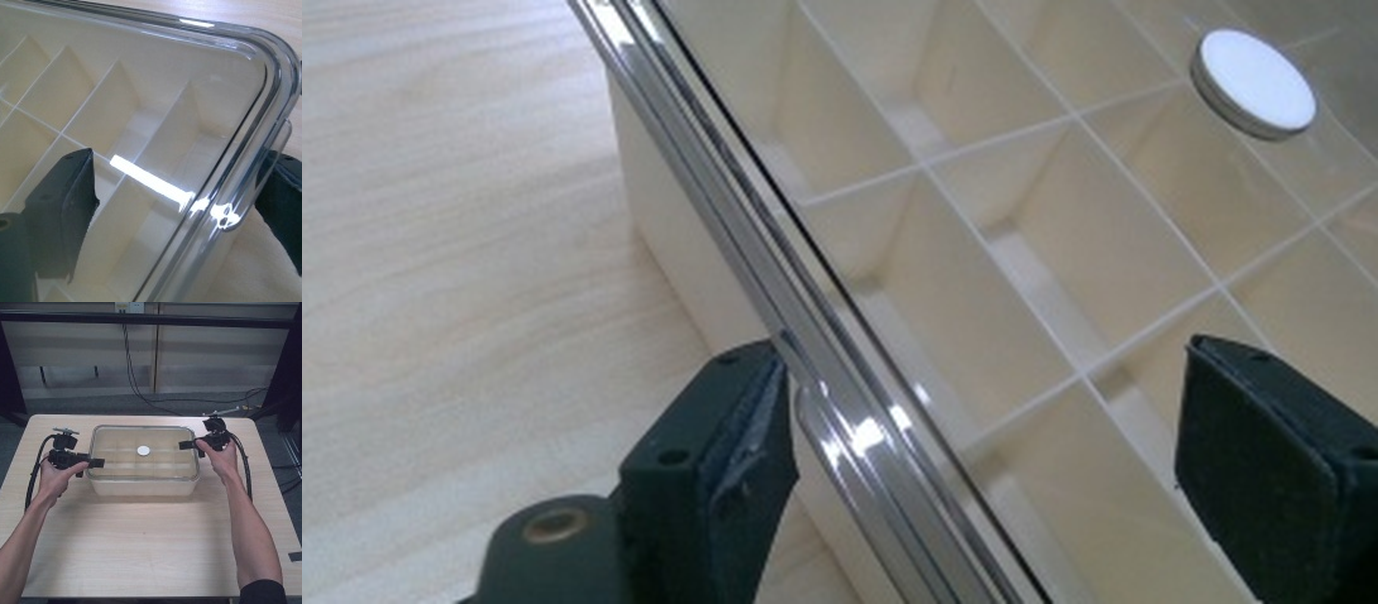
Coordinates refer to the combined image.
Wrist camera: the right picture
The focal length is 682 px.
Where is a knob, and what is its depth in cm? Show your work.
Position in the image: (1254, 79)
Opposite edges: (1196, 43), (1307, 126)
Span in the image = sqrt((1307 - 1196)^2 + (126 - 43)^2) = 139 px
Physical span ≈ 3.5 cm
Depth = focal length * physical span / span in the image = 682 * 3.5 / 139 = 17.2 cm
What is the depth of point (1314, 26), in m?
0.27
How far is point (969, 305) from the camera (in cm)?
17.2
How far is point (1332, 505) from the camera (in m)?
0.07
